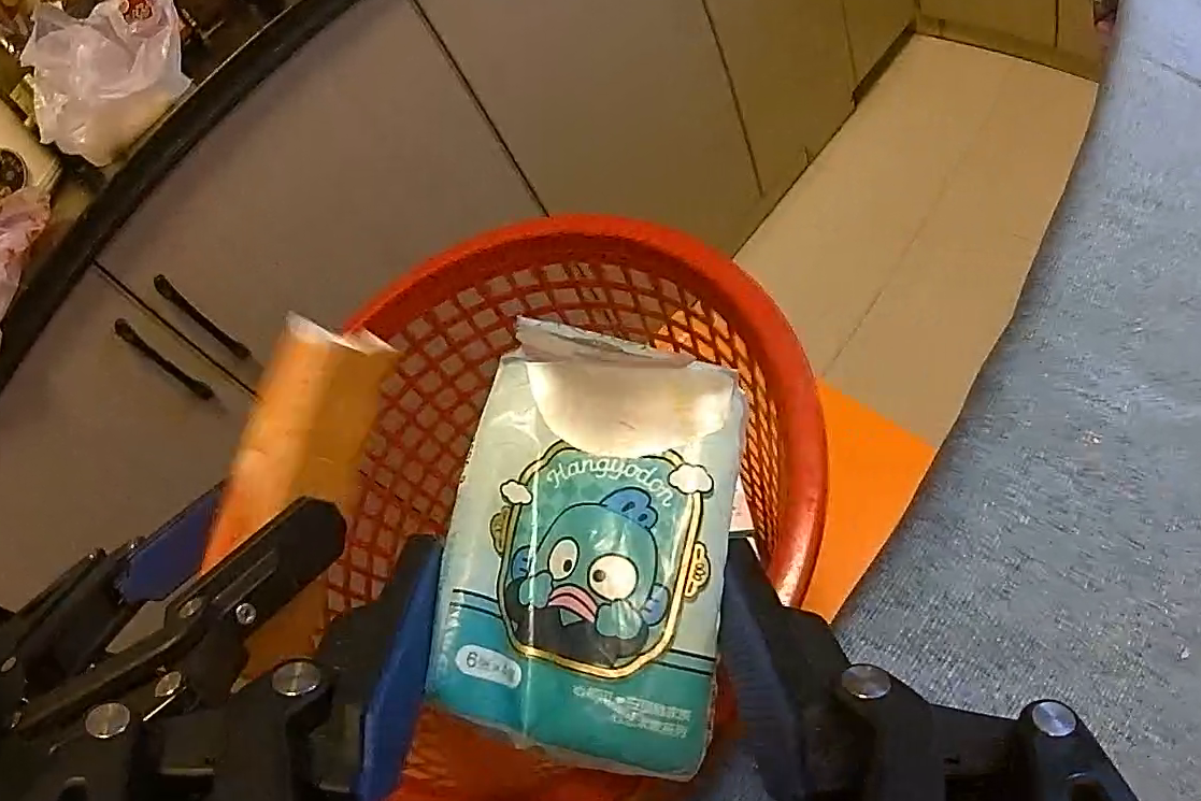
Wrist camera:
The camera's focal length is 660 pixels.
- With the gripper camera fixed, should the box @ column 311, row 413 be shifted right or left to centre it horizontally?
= right
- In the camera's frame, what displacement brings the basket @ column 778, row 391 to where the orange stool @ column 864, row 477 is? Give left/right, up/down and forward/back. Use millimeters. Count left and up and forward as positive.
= (-90, -45, 131)
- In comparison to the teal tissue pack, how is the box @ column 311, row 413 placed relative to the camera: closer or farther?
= farther
